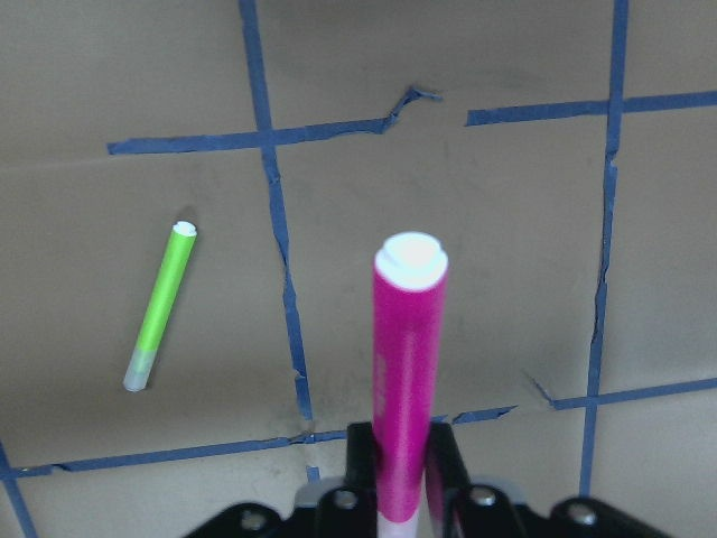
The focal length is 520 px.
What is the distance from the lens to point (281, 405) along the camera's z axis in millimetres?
408

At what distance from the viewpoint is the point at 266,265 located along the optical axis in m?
0.370

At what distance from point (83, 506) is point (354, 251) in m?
0.307

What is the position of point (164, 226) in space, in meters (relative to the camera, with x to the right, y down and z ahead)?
(-0.137, -0.026, 0.354)

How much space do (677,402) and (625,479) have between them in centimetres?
8.5

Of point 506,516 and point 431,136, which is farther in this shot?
point 431,136

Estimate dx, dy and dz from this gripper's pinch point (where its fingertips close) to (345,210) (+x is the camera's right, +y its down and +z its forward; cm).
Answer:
(-2.4, -9.9, 20.3)

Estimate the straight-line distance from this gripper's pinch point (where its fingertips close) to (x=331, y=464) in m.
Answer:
0.293

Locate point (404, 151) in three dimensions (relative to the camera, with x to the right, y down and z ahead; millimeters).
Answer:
(27, -78, 354)

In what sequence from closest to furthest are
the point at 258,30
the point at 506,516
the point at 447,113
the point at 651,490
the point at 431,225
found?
the point at 506,516
the point at 258,30
the point at 447,113
the point at 431,225
the point at 651,490

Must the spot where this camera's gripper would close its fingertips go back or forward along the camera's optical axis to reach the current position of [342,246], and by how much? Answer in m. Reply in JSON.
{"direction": "forward", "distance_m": 0.211}

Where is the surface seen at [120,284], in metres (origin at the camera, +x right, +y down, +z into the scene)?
(-0.172, 0.013, 0.364)

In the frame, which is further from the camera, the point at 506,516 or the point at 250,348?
the point at 250,348

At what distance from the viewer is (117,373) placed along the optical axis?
38.5cm

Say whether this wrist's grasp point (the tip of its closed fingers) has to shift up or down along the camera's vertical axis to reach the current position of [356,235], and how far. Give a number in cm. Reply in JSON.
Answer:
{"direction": "up", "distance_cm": 8.1}

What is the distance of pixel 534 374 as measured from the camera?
1.383ft

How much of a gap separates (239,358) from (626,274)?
0.304 metres

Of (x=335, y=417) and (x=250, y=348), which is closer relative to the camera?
(x=250, y=348)

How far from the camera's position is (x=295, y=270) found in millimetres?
373

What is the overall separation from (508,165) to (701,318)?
21.5 cm

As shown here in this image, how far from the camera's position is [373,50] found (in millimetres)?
331

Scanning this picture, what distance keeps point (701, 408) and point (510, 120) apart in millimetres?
312

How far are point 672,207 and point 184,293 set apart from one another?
0.365 meters

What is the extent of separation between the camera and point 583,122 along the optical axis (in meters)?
0.359

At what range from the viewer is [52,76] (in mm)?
317

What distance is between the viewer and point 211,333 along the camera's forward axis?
382 millimetres

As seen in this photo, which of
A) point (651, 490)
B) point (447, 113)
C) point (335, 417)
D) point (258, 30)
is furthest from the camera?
point (651, 490)
